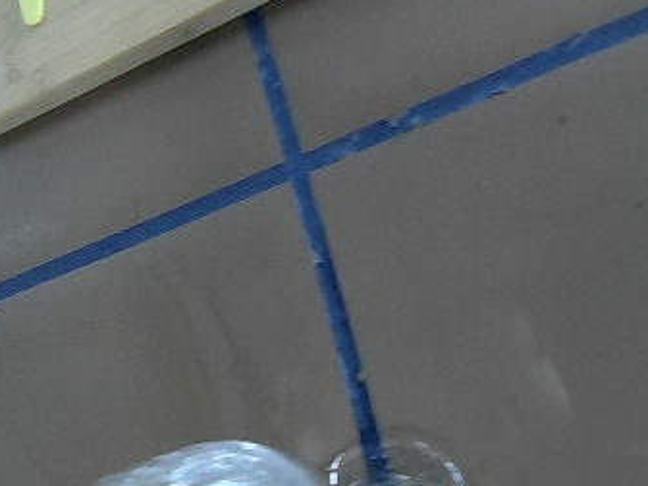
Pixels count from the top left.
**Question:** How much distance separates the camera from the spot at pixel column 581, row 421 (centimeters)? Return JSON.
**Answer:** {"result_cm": 35.9}

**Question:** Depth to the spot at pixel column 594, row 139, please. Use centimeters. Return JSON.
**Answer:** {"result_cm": 37.3}

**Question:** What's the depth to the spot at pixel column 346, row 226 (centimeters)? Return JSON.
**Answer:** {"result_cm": 41.3}

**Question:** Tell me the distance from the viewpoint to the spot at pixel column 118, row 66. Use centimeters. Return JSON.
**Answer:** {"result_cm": 46.5}

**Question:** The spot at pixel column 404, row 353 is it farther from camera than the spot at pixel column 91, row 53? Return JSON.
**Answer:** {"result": false}

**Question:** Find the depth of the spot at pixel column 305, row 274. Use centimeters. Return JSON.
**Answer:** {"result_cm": 41.8}

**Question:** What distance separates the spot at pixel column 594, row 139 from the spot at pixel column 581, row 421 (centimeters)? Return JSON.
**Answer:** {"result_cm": 11.5}

